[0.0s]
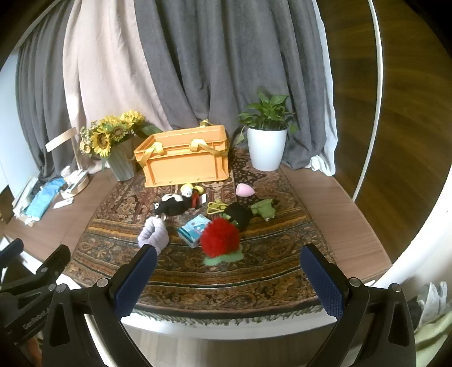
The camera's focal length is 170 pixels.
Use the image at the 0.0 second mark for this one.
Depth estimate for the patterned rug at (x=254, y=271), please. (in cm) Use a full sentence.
The picture puts the patterned rug at (x=254, y=271) at a depth of 30.8 centimetres.

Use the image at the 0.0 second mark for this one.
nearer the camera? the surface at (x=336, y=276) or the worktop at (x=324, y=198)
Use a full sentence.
Of the surface at (x=336, y=276) and the worktop at (x=324, y=198), the lower depth value goes to the surface at (x=336, y=276).

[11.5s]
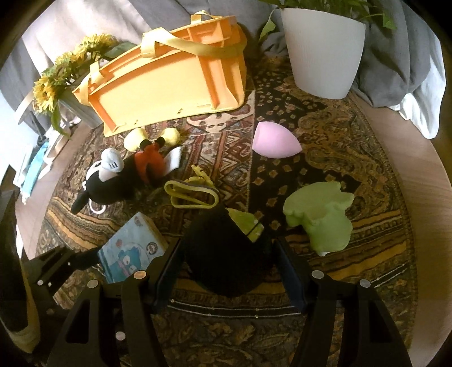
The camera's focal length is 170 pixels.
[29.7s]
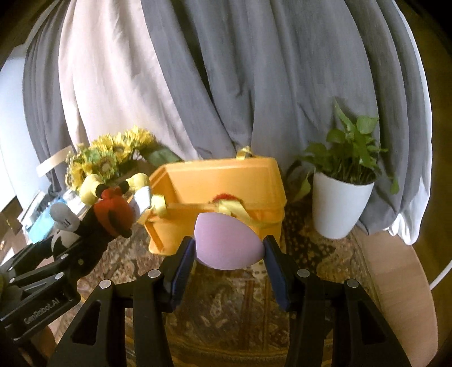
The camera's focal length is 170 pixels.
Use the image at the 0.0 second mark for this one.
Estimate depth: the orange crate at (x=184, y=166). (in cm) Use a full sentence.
The camera is separated from the orange crate at (x=184, y=166) by 53.6 centimetres.

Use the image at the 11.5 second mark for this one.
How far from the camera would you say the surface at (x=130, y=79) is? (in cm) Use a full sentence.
The distance between the camera and the surface at (x=130, y=79) comes out to 18.7 centimetres.

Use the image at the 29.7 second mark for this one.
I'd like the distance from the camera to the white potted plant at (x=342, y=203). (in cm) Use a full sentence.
The range from the camera to the white potted plant at (x=342, y=203) is 27.9 centimetres.

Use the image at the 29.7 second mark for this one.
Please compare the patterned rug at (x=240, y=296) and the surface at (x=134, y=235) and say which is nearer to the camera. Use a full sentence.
The patterned rug at (x=240, y=296) and the surface at (x=134, y=235) differ in depth, and the closer of them is the patterned rug at (x=240, y=296).

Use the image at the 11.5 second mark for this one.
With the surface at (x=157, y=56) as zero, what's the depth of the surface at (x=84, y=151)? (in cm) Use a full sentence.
The range offset of the surface at (x=84, y=151) beyond the surface at (x=157, y=56) is 16.3 centimetres.

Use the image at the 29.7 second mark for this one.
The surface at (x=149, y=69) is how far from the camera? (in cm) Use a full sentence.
The depth of the surface at (x=149, y=69) is 38.5 centimetres.

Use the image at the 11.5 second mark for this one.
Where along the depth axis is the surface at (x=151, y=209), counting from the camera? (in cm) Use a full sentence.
Relative to the camera, the surface at (x=151, y=209) sits at a depth of 18.1 centimetres.

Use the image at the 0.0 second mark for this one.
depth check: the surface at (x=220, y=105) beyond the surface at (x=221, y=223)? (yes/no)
yes

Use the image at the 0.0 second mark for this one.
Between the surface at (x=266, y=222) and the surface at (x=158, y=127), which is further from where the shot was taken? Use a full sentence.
Between the surface at (x=266, y=222) and the surface at (x=158, y=127), the one that lies farther from the camera is the surface at (x=158, y=127).

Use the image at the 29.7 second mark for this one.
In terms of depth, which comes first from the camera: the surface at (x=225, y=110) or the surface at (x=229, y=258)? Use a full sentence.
Between the surface at (x=229, y=258) and the surface at (x=225, y=110), the nearer to the camera turns out to be the surface at (x=229, y=258).

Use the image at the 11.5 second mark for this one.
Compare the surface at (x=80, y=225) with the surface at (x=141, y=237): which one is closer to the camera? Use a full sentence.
Weighing the surface at (x=80, y=225) against the surface at (x=141, y=237) for camera distance, the nearer is the surface at (x=141, y=237).

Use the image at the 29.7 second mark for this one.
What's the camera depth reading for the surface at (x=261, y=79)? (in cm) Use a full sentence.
The picture puts the surface at (x=261, y=79) at a depth of 29.6 centimetres.

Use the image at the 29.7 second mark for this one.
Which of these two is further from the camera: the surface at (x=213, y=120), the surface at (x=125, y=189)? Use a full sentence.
Between the surface at (x=213, y=120) and the surface at (x=125, y=189), the greater distance from the camera belongs to the surface at (x=213, y=120).

